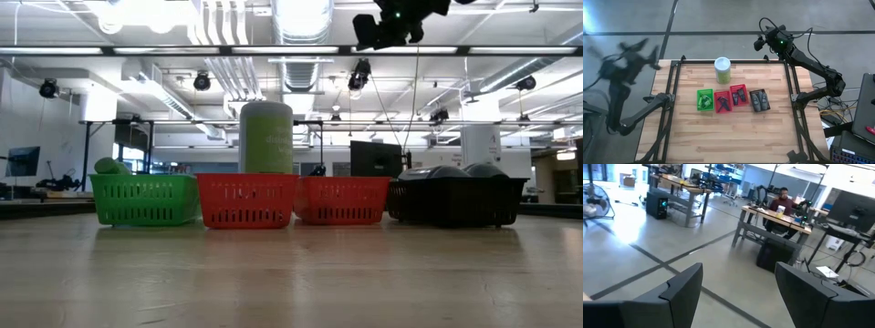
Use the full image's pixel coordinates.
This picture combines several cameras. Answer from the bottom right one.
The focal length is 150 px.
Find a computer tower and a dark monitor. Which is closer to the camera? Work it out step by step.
Computer tower: at (658, 204), depth ≈ 330.8 cm
Dark monitor: at (852, 207), depth ≈ 227.2 cm
Depths: 227.2 < 330.8
Closer: dark monitor
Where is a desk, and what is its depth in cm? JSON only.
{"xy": [774, 215], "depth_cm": 273.2}
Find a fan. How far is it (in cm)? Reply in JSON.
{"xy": [593, 200], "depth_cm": 267.6}
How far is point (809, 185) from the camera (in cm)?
413.7
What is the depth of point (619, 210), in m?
3.253
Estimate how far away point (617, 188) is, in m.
4.295
